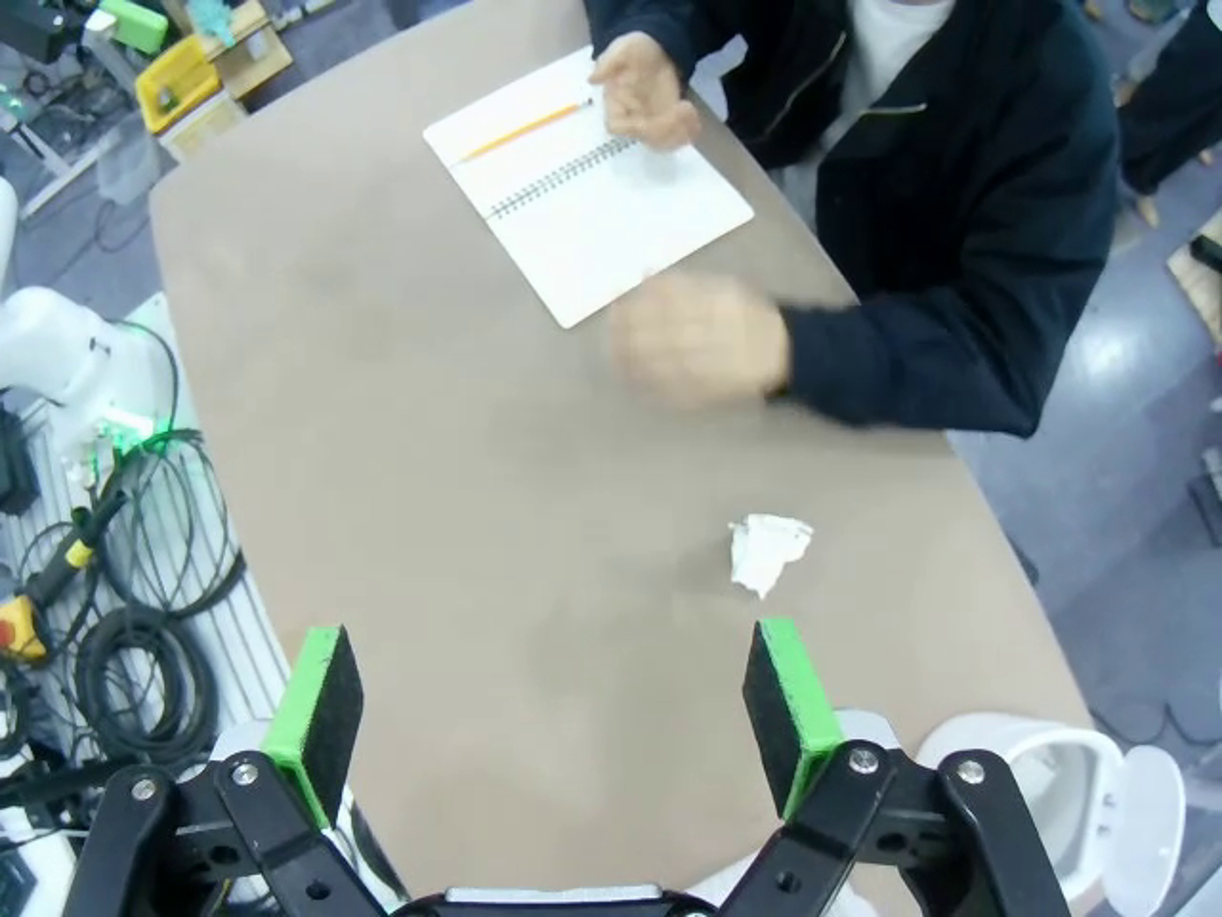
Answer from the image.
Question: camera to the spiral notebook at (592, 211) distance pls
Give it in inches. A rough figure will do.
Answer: 24 inches, roughly.

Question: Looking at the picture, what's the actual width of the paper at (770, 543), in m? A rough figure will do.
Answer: About 0.07 meters.

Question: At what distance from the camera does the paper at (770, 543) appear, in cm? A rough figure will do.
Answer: 54 centimeters, roughly.

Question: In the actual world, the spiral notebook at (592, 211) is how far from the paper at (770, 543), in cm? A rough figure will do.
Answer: It comes to 34 centimeters.

